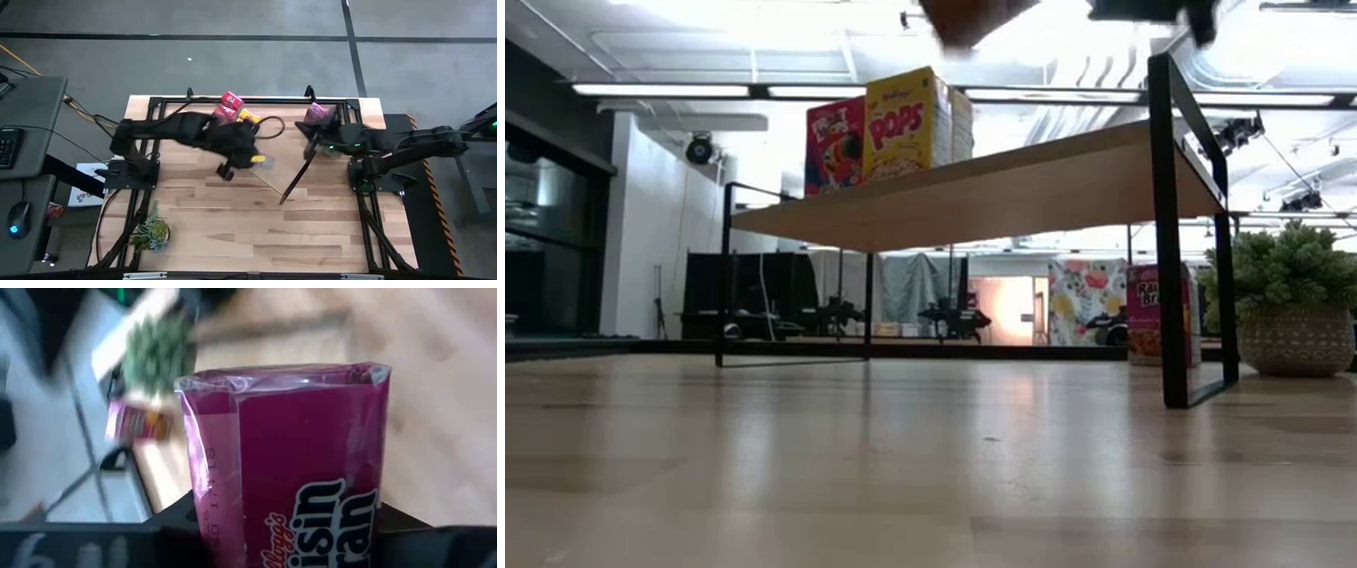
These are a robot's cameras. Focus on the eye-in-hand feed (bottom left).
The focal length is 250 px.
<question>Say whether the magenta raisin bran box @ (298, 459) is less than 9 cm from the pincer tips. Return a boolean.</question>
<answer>True</answer>
